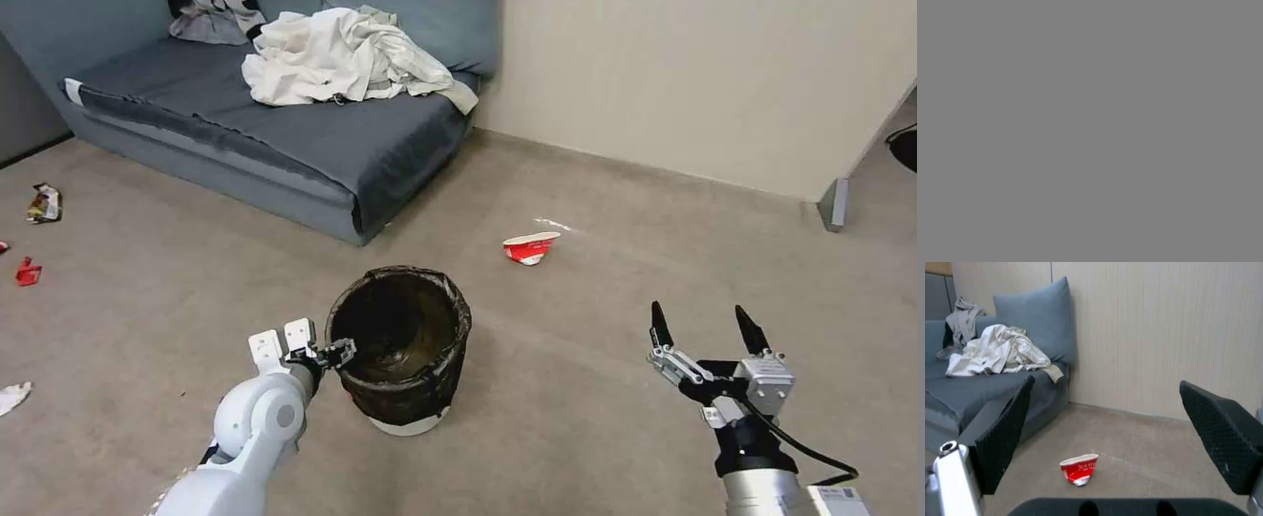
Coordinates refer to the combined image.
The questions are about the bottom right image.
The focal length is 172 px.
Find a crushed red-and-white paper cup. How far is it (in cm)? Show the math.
Pixel: (1079, 470)
Edge pixels: (1064, 475), (1095, 467)
Span in the image = √((1095 - 1064)² + (475 - 467)²) = 32 px
Real span ≈ 13.1 cm
Depth = focal length · real span / span in the image = 172 · 13.1 / 32 = 70.4 cm
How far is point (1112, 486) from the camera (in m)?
0.683
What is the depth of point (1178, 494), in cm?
63.3
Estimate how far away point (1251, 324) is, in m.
0.836
